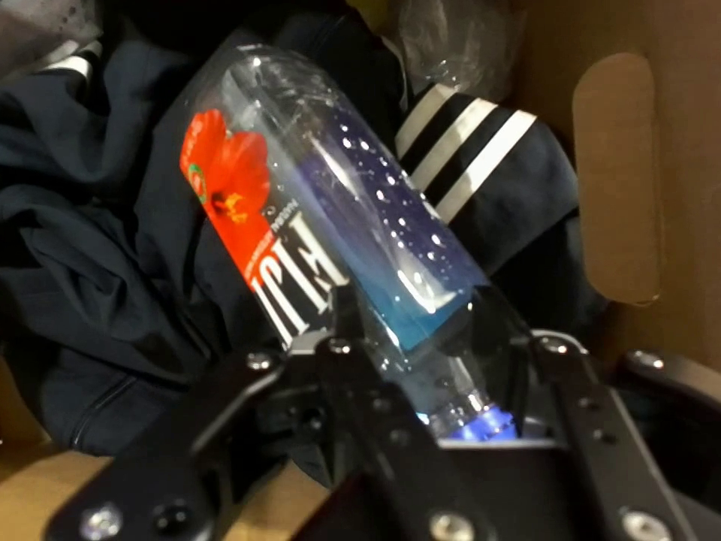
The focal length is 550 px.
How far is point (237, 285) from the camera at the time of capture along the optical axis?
282mm

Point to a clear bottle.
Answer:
(315, 188)

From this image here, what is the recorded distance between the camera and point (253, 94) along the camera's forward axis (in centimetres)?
19.2

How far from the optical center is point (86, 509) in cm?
7.8

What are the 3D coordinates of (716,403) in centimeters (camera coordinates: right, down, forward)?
(6.8, 2.6, 11.1)

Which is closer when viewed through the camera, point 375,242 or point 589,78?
point 375,242

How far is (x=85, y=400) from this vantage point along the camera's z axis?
35.5 centimetres

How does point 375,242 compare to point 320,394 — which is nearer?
point 320,394

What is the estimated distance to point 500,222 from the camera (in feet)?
0.878

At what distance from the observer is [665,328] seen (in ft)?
0.765

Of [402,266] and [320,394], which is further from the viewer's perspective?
[402,266]

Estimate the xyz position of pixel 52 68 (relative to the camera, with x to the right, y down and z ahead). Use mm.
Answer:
(-158, -104, 272)

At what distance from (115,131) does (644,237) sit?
251 mm

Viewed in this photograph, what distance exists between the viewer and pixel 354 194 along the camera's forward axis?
0.183 metres

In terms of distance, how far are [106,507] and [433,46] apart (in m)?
0.302

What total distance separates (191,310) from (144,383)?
0.335 ft

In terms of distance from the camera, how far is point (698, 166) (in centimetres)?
20.9

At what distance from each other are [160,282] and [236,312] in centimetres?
4.7
